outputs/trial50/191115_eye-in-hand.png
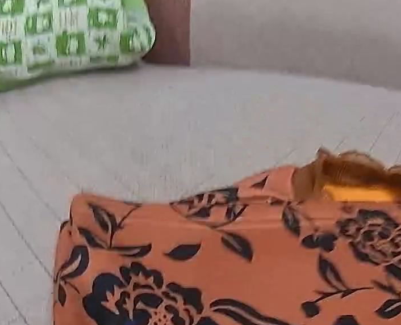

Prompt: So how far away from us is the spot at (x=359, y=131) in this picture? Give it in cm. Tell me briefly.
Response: Somewhere near 42.6 centimeters.

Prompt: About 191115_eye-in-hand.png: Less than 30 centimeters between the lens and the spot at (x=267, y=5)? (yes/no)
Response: no

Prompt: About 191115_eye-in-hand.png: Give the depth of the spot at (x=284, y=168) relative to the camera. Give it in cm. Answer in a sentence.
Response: The spot at (x=284, y=168) sits about 30.1 centimeters away.

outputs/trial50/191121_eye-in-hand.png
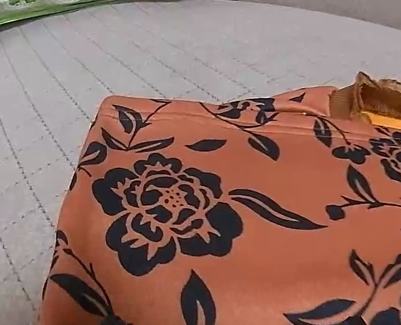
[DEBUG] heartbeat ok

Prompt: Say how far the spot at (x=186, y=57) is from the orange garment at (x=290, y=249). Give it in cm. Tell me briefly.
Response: Somewhere around 26.5 centimeters.

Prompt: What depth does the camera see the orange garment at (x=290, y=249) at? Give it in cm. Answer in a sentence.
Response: That's 15.8 centimeters.

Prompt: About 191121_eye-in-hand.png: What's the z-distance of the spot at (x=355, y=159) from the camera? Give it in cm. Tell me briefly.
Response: Estimated at 21.3 centimeters.

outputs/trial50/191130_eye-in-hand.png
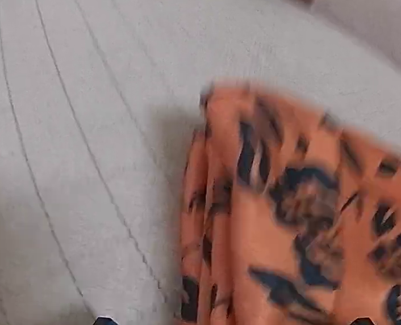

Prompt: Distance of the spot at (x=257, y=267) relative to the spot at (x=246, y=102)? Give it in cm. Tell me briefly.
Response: 8.5 centimeters

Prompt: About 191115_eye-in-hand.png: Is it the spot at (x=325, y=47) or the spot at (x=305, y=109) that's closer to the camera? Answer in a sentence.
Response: The spot at (x=305, y=109) is closer.

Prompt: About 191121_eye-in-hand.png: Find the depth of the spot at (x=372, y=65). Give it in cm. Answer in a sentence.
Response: I'd estimate 38.4 centimeters.

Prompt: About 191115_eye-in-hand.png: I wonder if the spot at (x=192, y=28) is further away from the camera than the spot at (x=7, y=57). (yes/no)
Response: yes

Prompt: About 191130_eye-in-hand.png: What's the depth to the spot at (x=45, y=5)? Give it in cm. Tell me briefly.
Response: Depth: 25.5 centimeters.

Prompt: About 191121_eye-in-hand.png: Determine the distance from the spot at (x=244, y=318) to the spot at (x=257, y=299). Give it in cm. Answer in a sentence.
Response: I'd say 1.1 centimeters.

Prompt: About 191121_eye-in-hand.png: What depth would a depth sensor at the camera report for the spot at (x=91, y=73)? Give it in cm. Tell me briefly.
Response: About 34.2 centimeters.

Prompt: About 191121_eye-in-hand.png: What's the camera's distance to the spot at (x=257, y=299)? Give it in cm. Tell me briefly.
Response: Close to 13.8 centimeters.

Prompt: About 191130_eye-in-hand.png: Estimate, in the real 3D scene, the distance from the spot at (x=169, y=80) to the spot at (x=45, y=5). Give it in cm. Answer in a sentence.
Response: That's roughly 13.6 centimeters.

